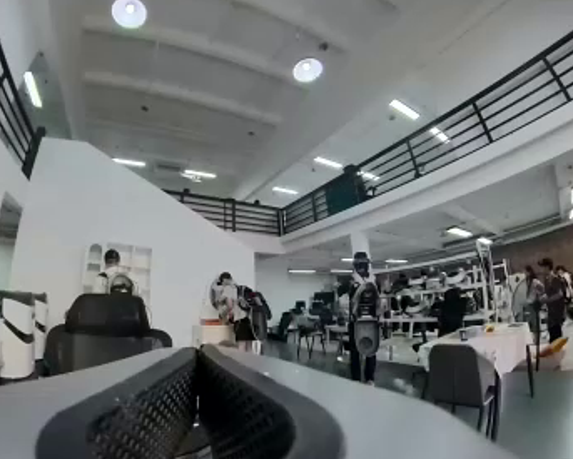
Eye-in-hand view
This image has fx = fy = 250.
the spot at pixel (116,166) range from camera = 348 cm
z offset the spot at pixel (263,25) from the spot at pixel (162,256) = 64 cm
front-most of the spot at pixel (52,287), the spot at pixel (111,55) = the spot at pixel (52,287)
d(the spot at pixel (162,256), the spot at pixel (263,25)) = 479 cm
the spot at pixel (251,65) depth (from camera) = 495 cm
